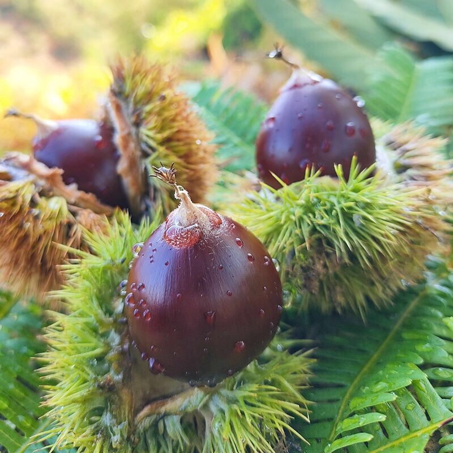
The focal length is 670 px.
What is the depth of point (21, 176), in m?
0.150
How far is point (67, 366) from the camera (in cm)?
12.6
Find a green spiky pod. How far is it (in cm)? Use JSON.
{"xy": [157, 133], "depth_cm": 15.5}
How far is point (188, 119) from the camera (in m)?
0.158
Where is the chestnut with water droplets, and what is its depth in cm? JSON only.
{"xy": [201, 294], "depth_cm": 11.8}
